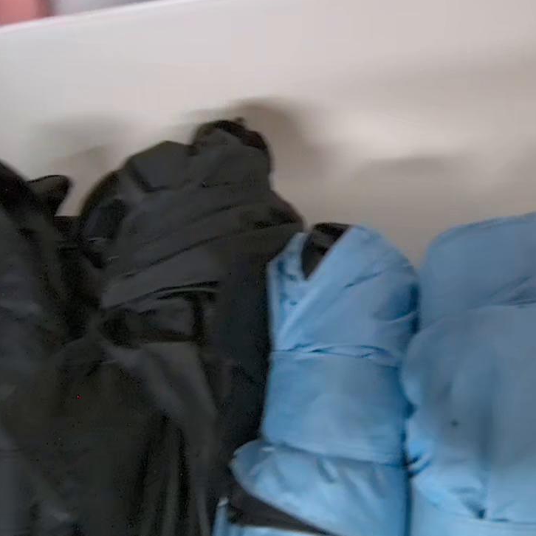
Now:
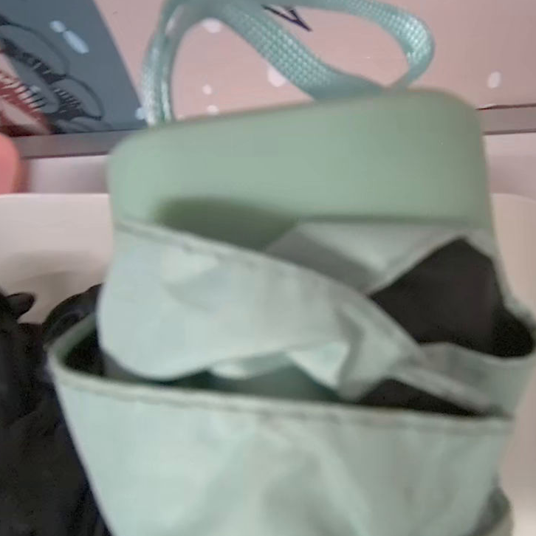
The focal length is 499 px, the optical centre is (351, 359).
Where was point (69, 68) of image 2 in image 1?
out of view
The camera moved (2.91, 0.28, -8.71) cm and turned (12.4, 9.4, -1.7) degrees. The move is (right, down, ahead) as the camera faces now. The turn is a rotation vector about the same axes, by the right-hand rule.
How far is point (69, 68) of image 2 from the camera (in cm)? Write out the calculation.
Same point in image 1: out of view, so can't triangulate
Depth by eye ≈ 37.6 cm
